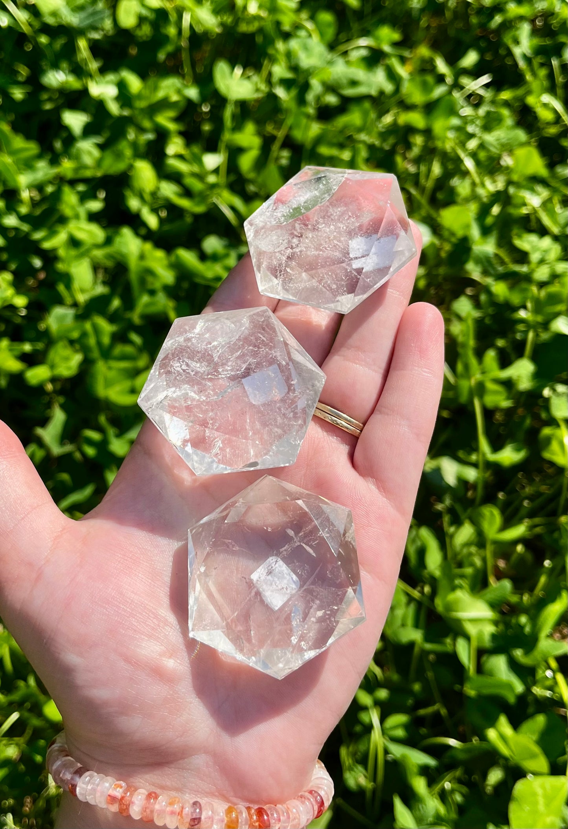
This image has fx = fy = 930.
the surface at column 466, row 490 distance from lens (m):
0.31
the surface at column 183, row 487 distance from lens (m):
0.25
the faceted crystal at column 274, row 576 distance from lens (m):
0.25
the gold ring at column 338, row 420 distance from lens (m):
0.26
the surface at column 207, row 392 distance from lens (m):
0.26
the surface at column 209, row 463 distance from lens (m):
0.25
